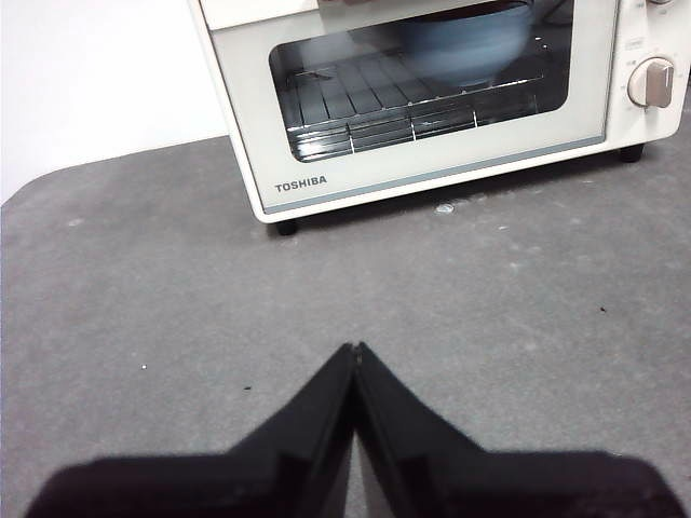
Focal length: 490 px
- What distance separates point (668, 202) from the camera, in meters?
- Around 0.382 m.
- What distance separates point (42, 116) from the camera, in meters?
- Around 0.680 m.
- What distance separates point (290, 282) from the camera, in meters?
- Around 0.375 m.
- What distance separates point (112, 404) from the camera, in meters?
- Around 0.296 m.
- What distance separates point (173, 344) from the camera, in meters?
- Around 0.334 m.
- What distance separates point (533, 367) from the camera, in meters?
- Around 0.268 m.
